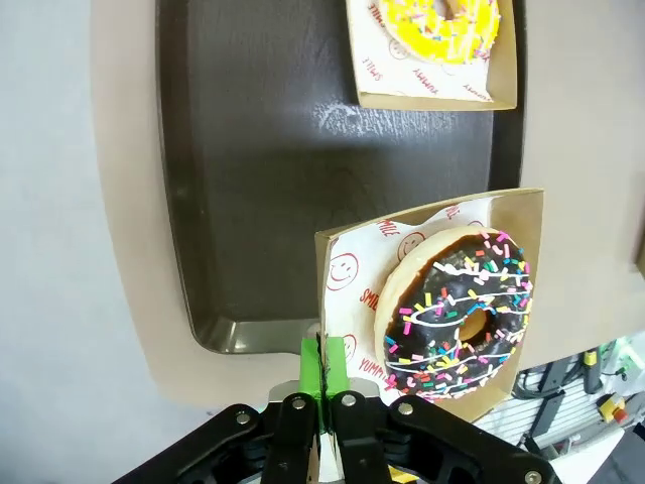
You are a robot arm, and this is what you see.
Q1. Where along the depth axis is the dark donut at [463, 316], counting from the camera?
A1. The camera is 0.157 m from the dark donut at [463, 316].

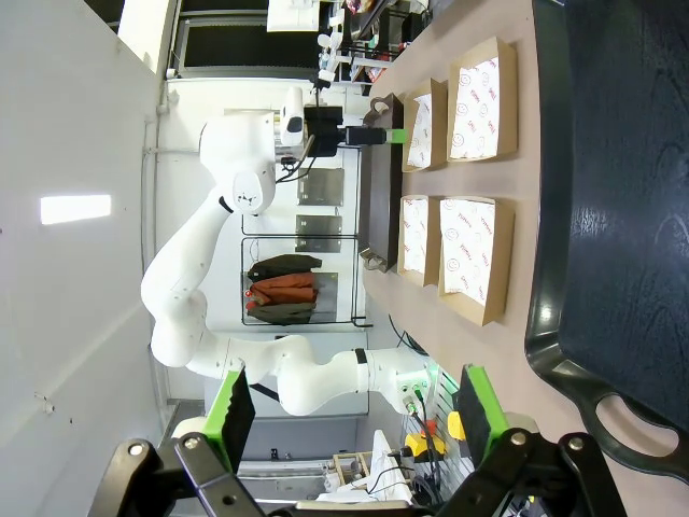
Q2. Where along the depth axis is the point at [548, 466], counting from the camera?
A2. The camera is 0.084 m from the point at [548, 466].

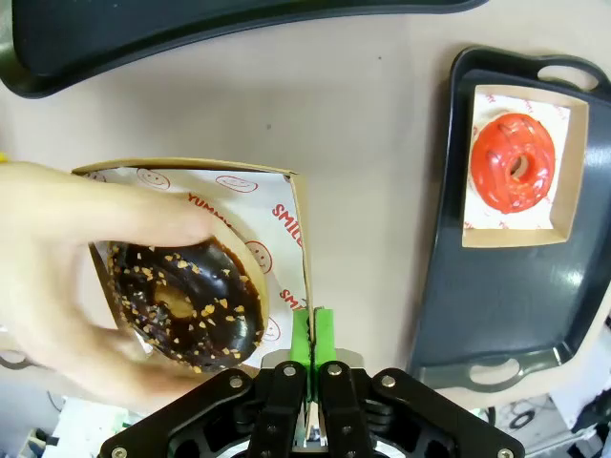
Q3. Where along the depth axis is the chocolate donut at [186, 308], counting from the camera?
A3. The camera is 0.147 m from the chocolate donut at [186, 308].

